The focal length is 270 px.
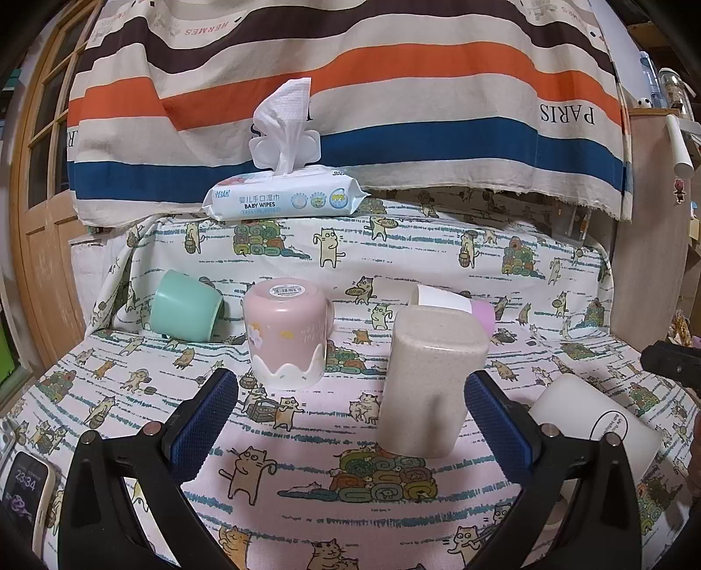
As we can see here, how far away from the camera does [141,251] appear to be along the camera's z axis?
0.310m

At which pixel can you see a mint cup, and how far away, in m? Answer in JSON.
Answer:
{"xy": [186, 311], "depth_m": 0.301}

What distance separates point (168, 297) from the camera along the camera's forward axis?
29.1cm

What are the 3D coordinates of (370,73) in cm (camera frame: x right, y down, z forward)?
(3.2, -32.8, 30.3)

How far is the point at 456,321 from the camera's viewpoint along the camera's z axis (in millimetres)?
177

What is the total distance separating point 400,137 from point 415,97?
2.84 inches

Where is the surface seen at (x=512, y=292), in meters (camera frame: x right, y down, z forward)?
(0.269, 0.000, 0.385)

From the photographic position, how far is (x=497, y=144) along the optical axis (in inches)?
11.49

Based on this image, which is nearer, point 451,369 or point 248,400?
point 451,369

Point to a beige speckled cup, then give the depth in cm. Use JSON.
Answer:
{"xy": [432, 382], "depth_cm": 15.3}

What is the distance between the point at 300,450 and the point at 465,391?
0.140 m

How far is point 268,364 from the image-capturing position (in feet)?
0.779

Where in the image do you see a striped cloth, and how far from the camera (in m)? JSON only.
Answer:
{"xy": [351, 88], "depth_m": 0.319}

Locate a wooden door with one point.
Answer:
(40, 197)

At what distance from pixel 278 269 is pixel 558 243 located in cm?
47.0

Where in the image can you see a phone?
(24,496)

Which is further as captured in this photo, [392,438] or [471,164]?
[471,164]

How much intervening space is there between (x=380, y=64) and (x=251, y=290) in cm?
37.0

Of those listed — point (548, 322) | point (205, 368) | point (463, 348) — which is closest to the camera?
point (463, 348)

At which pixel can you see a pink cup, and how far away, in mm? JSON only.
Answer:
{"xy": [287, 336], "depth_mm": 229}

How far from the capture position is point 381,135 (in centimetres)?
35.7

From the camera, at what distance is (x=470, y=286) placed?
37.0 centimetres

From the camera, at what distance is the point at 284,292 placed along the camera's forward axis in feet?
0.811
